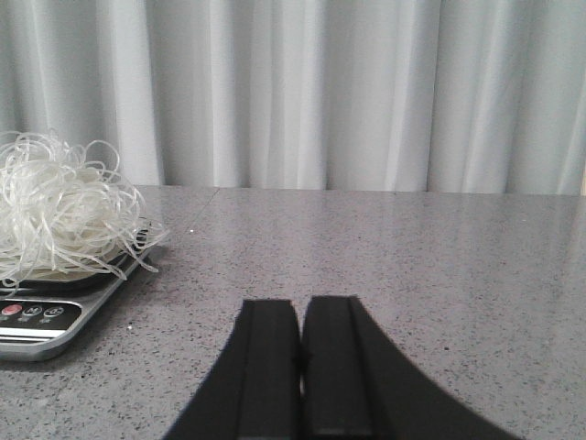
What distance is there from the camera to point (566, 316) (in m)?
0.362

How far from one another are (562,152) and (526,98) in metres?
0.105

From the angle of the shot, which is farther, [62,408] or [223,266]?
[223,266]

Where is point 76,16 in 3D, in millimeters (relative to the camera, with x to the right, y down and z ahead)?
(-320, -289, 681)

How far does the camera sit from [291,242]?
506 mm

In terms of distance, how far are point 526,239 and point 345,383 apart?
0.523 metres

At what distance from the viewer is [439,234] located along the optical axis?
0.542m

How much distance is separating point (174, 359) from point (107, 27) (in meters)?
0.578

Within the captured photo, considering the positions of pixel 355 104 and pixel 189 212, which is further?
pixel 355 104

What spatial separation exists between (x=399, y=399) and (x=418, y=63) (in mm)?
670

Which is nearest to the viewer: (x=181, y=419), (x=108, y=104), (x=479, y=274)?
(x=181, y=419)

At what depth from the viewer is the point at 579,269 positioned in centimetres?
45.1

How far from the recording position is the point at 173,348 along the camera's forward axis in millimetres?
310

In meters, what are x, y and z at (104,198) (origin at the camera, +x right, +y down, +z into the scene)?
(-0.146, -0.009, 0.357)

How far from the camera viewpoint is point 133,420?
0.811 feet

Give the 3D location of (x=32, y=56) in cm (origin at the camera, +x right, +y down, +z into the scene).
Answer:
(-39.6, -23.5, 70.0)

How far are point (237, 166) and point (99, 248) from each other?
39.1 cm

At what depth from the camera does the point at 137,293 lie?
0.382 meters

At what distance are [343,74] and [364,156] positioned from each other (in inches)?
5.19

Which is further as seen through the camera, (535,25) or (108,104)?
(108,104)

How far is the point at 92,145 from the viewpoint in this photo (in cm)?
74.1

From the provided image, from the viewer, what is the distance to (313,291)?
1.295 feet

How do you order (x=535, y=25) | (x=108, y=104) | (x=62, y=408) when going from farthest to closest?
(x=108, y=104), (x=535, y=25), (x=62, y=408)
